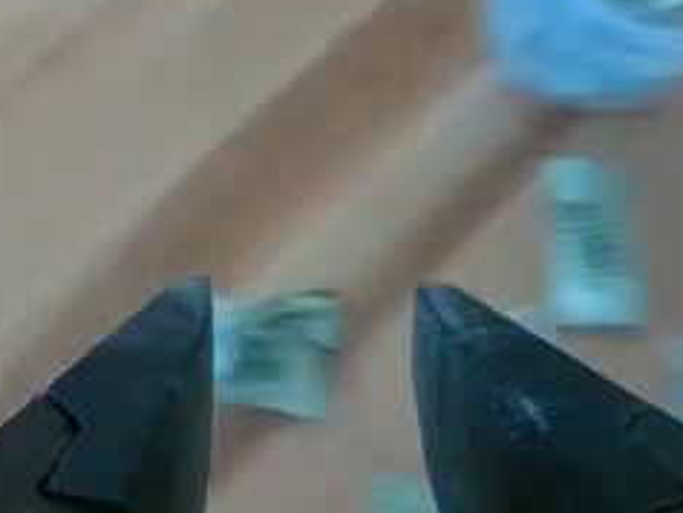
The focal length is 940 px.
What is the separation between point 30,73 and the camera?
0.331 metres

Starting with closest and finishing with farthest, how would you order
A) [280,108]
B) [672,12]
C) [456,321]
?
[456,321] → [672,12] → [280,108]

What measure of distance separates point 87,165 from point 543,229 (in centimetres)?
16.8

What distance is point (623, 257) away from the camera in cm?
35.4

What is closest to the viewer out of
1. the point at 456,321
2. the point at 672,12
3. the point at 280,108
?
the point at 456,321

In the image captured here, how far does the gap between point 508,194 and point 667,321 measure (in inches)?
2.82

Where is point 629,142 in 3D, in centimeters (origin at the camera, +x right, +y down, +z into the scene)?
(10.9, -4.5, 36.9)

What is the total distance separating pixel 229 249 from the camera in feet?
1.083

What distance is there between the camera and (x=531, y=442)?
79 millimetres

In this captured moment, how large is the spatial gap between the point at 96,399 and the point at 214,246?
25.8cm

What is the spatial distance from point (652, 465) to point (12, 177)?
0.952 ft

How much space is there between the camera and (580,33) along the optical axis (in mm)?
297

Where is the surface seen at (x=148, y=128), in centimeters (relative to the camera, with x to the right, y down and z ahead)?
(-7.1, -4.7, 33.5)

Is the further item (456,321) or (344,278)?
(344,278)

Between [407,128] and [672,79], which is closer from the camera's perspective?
[672,79]

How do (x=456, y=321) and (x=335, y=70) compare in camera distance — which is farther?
(x=335, y=70)

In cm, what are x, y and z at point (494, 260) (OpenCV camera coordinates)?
(5.4, 0.1, 34.7)

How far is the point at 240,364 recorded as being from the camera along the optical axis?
0.316 metres

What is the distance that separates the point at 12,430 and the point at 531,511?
0.042 m

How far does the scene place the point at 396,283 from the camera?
339 millimetres

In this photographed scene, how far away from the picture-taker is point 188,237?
1.078 ft

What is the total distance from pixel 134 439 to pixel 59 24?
30.2 centimetres

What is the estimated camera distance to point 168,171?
1.090ft
